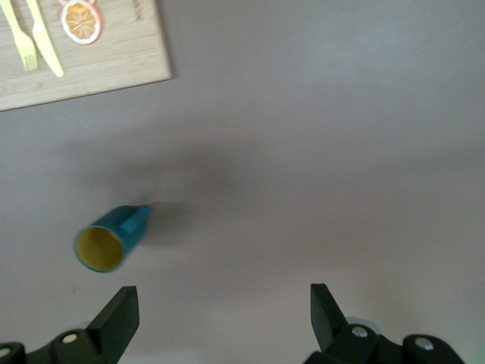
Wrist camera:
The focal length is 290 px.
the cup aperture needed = 7 cm
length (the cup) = 13 cm
